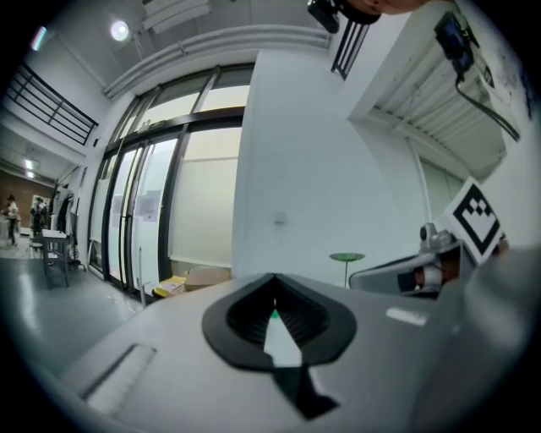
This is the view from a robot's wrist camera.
Question: Quick one: depth of the spot at <305, 181> (cm)?
Answer: 104.7 centimetres

Question: Quick one: depth of the spot at <342, 238> (cm)?
Answer: 97.6 centimetres

Question: Depth estimate for the spot at <306, 111>, please. [cm]
Answer: 116.8 centimetres

Question: Tell me the distance from the viewpoint to the spot at <286, 173>. [cm]
Answer: 105.4 centimetres

Question: What's the length of the vector from the spot at <286, 173> to the spot at <342, 238> (cm)?
Answer: 72.0 centimetres

Question: What's the depth of the spot at <368, 115> in this frame (cm)?
Answer: 109.7 centimetres

Question: Depth of the spot at <383, 168> from the viewer (cm)?
Answer: 109.6 centimetres

